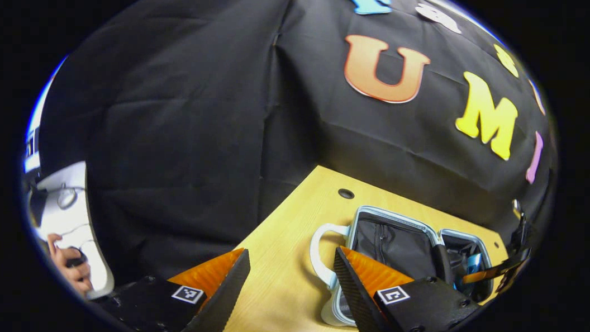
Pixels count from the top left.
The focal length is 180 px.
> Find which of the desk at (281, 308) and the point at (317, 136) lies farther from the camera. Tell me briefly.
The point at (317, 136) is more distant.
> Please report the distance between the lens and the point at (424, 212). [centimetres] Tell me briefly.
It's about 50.1cm away.
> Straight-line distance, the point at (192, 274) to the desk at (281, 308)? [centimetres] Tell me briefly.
That's roughly 16.6cm.
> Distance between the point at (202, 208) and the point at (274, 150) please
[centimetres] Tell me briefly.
About 40.9cm apart.
